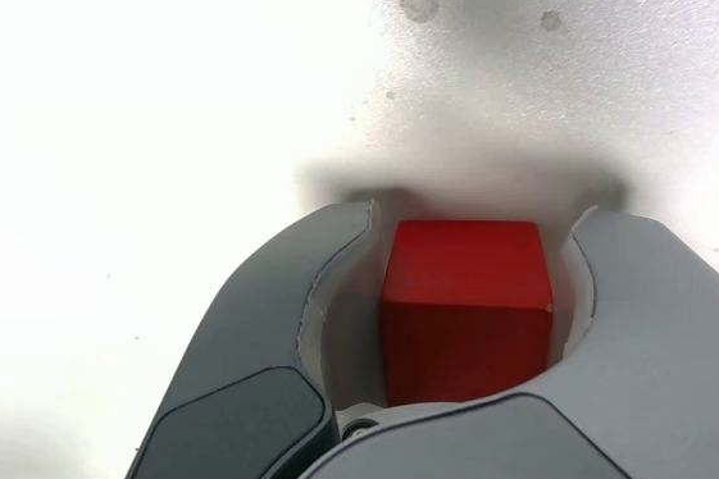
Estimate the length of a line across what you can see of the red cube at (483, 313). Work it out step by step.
Real size ≈ 3.8 cm
Opposite edges: (381, 313), (551, 313)
Size in pixels = 551 − 381 = 170 px
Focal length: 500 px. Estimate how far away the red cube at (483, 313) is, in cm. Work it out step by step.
Depth = focal length × real size / size in pixels = 500 × 3.8 / 170 = 11.2 cm
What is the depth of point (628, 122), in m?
0.124
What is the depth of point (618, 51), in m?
0.115
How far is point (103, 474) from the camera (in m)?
0.263
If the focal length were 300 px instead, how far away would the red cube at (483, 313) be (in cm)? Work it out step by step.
Depth = focal length × real size / size in pixels = 300 × 3.8 / 170 = 6.7 cm
